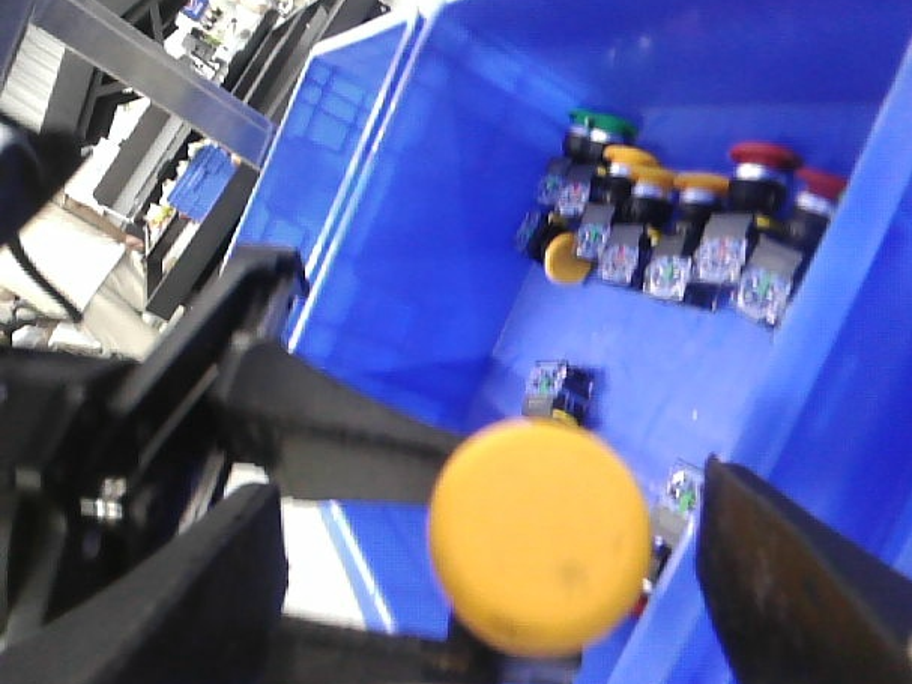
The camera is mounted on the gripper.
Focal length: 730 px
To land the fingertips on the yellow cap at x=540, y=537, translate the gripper 9 mm right, 8 mm down and 8 mm forward.
